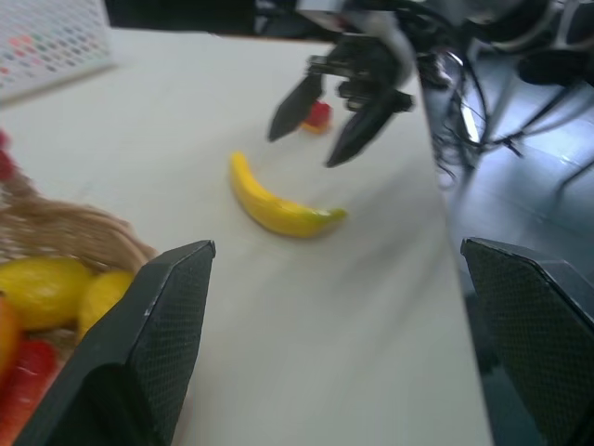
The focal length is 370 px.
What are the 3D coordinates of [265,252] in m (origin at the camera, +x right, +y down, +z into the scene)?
(-0.027, 0.025, 0.324)

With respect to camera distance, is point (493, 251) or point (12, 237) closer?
point (493, 251)

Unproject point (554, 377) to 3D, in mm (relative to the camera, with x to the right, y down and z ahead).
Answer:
(47, 28, 65)

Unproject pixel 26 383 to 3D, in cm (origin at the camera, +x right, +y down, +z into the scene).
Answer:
(-15.6, 9.2, 20.7)

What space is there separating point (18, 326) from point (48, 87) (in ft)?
1.546

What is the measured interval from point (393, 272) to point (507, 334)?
233 mm

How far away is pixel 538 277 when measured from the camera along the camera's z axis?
71 mm

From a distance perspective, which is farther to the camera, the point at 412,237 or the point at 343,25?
the point at 412,237

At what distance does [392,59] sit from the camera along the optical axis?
0.853 ft

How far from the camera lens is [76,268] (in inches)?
10.31

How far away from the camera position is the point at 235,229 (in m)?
0.345

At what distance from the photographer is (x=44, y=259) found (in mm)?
262

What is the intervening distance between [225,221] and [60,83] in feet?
1.376

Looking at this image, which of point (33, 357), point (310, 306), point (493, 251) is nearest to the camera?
point (493, 251)

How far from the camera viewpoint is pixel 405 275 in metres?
0.307

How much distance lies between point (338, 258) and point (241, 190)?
120 mm

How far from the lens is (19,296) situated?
23.5 centimetres

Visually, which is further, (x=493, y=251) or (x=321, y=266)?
(x=321, y=266)

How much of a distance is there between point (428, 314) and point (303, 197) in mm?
163

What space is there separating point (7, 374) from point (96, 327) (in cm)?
21.0

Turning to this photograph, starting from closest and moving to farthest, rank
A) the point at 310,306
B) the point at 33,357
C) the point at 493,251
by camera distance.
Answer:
the point at 493,251, the point at 33,357, the point at 310,306

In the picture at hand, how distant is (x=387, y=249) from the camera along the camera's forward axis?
32.7cm

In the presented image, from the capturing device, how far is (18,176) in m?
0.228
